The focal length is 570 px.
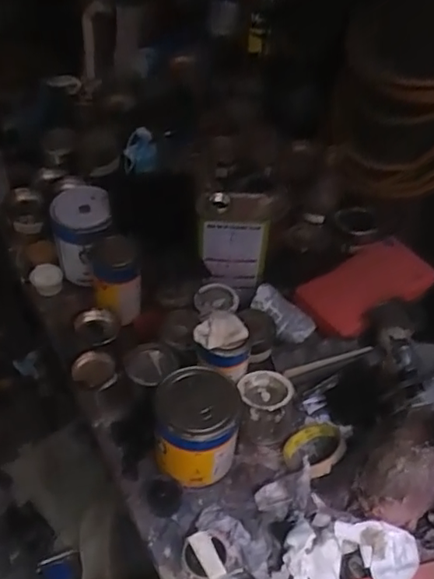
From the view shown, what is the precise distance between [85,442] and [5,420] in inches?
14.96

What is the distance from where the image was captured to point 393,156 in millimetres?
1127

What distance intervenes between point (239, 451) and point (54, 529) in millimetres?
680

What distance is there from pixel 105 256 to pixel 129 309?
9.2 cm

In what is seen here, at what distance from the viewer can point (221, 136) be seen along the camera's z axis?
1.00 meters

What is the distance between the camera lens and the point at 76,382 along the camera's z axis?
0.76 m

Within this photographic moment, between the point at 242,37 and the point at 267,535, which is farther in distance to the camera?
the point at 242,37

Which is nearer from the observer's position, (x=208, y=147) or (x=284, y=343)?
(x=284, y=343)

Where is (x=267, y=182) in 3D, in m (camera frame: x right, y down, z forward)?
(0.077, -0.160, 0.915)

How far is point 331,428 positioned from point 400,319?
209 millimetres

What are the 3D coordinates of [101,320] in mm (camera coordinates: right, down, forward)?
(-168, 47, 832)

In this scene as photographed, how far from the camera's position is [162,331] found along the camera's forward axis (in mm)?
826

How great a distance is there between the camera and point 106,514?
3.530ft

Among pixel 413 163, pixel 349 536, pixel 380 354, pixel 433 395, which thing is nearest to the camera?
pixel 349 536

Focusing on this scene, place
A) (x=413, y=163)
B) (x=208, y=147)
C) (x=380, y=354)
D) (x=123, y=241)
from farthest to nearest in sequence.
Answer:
(x=413, y=163)
(x=208, y=147)
(x=123, y=241)
(x=380, y=354)

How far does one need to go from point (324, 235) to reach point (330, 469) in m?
0.43

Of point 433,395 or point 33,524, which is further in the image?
point 33,524

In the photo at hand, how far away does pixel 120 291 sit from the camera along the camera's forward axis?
2.721 feet

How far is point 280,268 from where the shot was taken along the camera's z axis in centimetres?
98.9

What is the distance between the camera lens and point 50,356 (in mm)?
1481

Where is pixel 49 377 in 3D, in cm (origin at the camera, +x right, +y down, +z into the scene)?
(-44.4, 23.3, 148.9)

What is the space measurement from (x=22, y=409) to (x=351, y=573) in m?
1.12

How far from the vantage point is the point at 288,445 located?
0.75 metres
